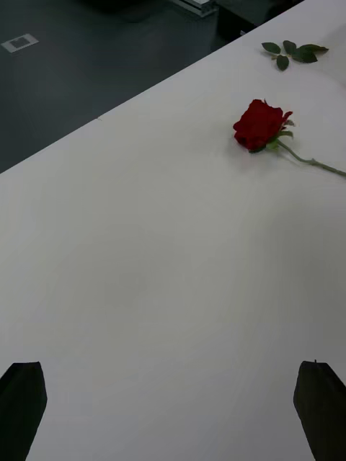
Prompt: How wide must the gripper open to fit around the red flower? Tell me briefly.
Response: roughly 6.1 cm

Prompt: Work out how far the red flower is from the camera's viewpoint. Tell me briefly.
Response: It's roughly 44.6 cm from the lens.

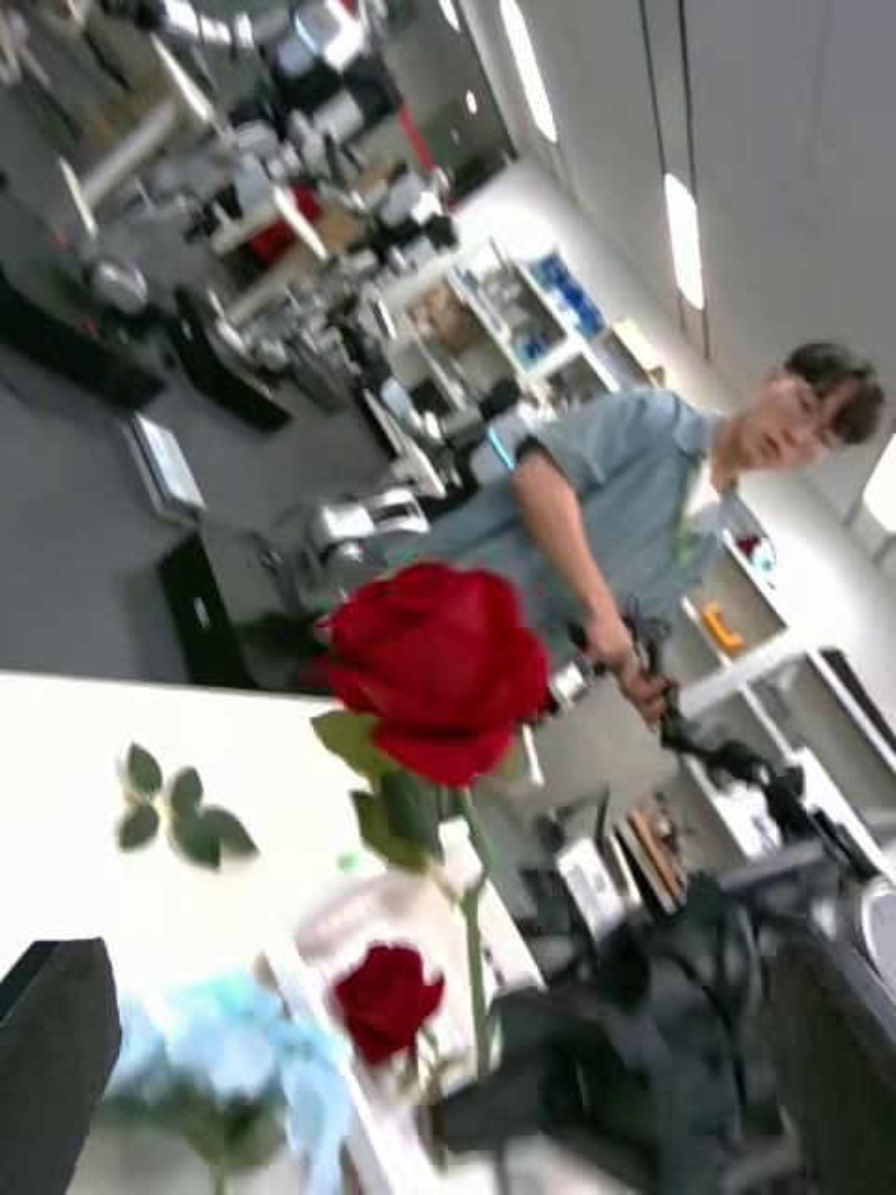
Prompt: How wide must the gripper open to fit around the red rose at (383, 1005)? Tell me briefly.
Response: roughly 8.4 cm

Prompt: Work out how far the red rose at (383, 1005) is from the camera's viewpoint. Tell me briefly.
Response: It's roughly 59.4 cm from the lens.

